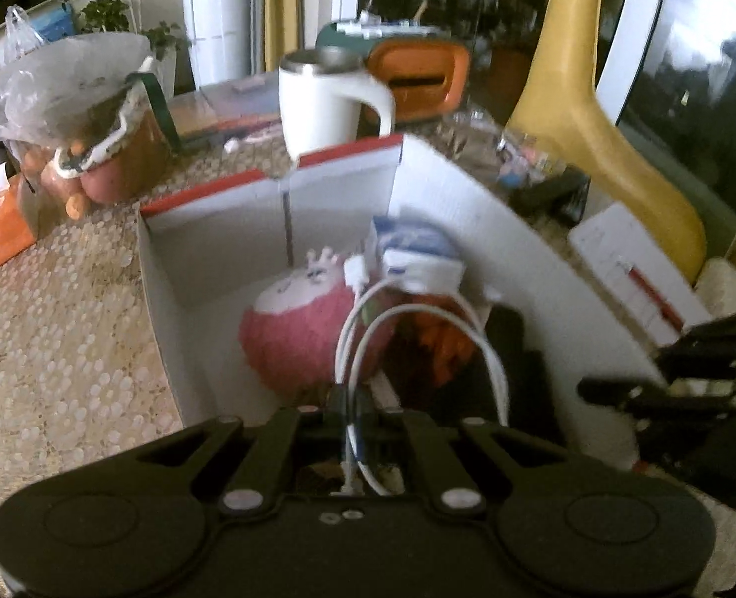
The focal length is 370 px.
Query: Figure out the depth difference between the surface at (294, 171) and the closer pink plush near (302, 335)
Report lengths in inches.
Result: 2.0 in
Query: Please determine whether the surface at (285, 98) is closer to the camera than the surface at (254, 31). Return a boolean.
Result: true
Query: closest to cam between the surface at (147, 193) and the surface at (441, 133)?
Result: the surface at (147, 193)
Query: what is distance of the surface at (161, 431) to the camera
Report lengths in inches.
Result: 8.4 in
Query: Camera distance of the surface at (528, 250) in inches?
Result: 8.4 in
